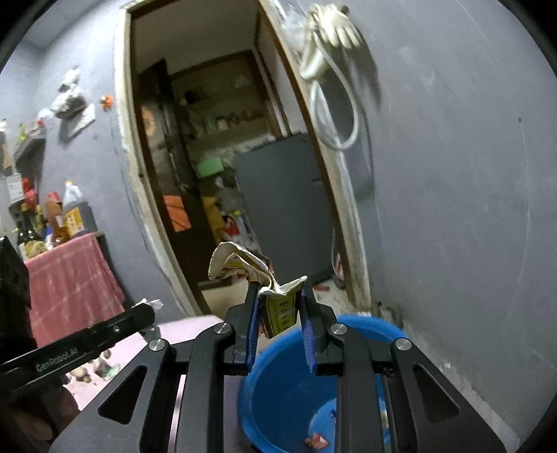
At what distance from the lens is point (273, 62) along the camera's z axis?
4.346 ft

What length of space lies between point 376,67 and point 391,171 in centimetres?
33.7

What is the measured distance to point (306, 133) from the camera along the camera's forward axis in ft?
3.502

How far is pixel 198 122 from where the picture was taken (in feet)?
5.750

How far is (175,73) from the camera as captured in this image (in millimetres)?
1554

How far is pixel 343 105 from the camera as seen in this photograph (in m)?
0.656

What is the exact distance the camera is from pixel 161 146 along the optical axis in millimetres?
1365

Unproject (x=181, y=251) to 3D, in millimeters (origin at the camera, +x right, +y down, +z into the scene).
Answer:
(-399, 79, 841)

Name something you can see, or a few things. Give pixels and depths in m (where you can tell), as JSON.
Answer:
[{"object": "yellow carton", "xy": [278, 310], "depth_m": 0.107}, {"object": "blue bucket", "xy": [362, 328]}]

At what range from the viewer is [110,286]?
589 mm

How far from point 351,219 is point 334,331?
0.758 meters

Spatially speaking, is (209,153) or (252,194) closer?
(252,194)

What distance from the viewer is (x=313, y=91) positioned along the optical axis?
0.541 metres

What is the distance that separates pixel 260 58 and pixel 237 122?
707mm

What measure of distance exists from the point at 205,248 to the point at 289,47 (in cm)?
141.0

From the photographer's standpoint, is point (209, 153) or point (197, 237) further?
point (209, 153)

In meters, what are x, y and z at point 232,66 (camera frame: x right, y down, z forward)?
(-0.445, -1.673, 1.649)

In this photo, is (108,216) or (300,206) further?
(300,206)
